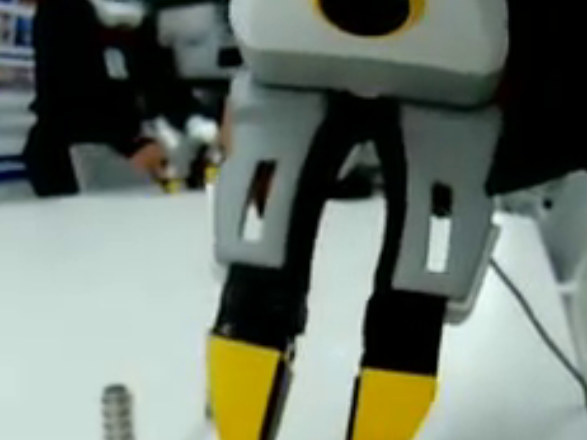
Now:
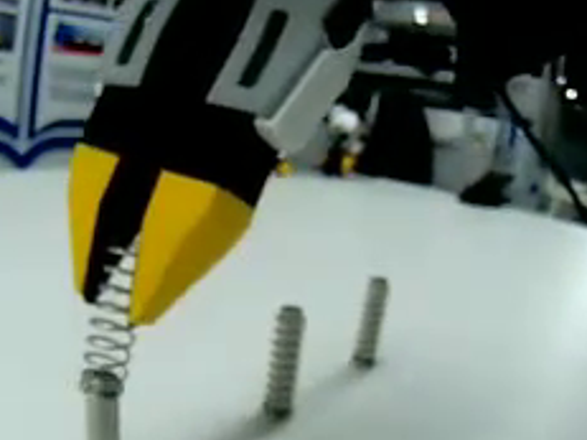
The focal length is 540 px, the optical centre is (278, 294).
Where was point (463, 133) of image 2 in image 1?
hidden
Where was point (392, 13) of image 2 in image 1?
hidden
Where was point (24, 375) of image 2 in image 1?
out of view
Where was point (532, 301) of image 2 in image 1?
hidden
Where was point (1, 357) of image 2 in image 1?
out of view
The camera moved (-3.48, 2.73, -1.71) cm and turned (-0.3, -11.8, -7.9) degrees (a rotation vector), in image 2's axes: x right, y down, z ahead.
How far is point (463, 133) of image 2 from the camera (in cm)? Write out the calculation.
Same point in image 1: hidden, so can't triangulate
Estimated depth ≈ 235.4 cm
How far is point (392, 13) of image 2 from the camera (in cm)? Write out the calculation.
Same point in image 1: hidden, so can't triangulate
Estimated depth ≈ 334.1 cm
